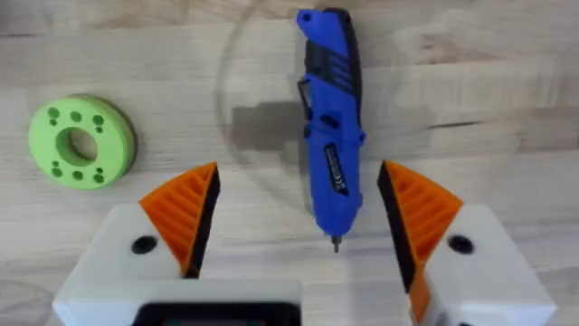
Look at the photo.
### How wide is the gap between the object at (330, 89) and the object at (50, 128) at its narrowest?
16.0cm

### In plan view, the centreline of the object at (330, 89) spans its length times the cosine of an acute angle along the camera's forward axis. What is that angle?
5 deg

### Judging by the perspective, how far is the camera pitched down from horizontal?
70 deg

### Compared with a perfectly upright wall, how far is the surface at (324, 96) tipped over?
74 deg

